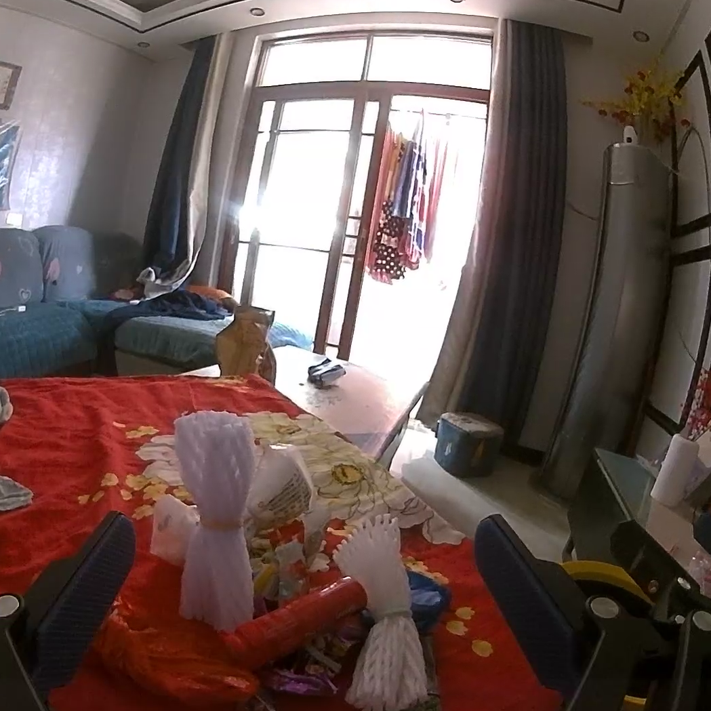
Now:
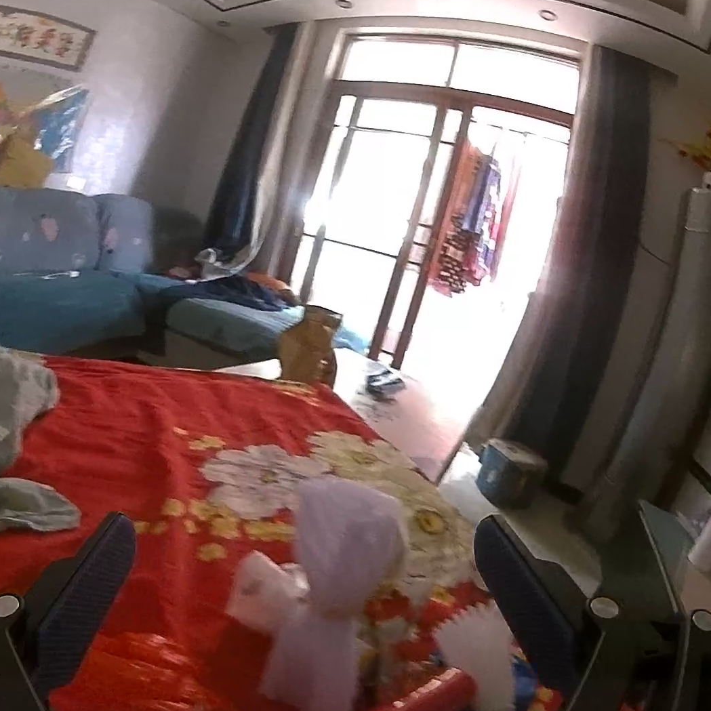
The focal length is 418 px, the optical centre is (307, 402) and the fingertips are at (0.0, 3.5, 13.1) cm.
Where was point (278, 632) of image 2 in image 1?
[185, 555]
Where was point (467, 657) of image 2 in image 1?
[360, 569]
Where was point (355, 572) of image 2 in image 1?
[222, 479]
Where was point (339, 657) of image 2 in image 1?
[232, 565]
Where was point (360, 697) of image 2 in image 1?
[261, 607]
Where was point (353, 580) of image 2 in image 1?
[222, 488]
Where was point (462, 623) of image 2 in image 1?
[354, 540]
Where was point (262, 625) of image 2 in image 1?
[175, 554]
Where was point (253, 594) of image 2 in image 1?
[165, 528]
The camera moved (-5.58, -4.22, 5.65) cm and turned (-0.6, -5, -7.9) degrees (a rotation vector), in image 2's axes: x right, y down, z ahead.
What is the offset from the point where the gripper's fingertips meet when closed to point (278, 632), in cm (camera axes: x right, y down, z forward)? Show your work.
Same point in image 1: (185, 555)
Lens distortion: too large to triangulate
Estimated depth ≈ 21.3 cm
Right of the camera ≈ -1.6 cm
Down from the camera ≈ 13.2 cm
Offset = (right, down, depth) - fingertips = (-1.6, 13.2, 21.3) - (0.0, 3.5, 13.1) = (-1.6, 9.7, 8.2) cm
Between the fingers? no
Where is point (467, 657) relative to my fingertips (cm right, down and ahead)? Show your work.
Same point in image 1: (360, 569)
Lens distortion: too large to triangulate
Estimated depth ≈ 21.1 cm
Right of the camera ≈ 10.0 cm
Down from the camera ≈ 15.9 cm
Offset = (right, down, depth) - fingertips = (10.0, 15.9, 21.1) - (0.0, 3.5, 13.1) = (10.0, 12.4, 8.0) cm
Between the fingers? no
